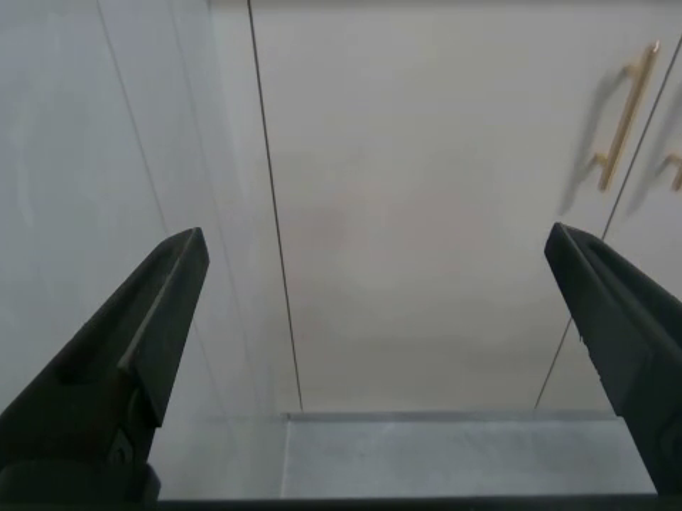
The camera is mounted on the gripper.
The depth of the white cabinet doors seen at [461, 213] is 526 mm.
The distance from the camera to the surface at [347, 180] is 495 mm.
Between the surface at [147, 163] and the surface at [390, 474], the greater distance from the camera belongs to the surface at [390, 474].
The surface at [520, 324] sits 652 mm from the camera.
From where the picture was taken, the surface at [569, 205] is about 523 mm away.
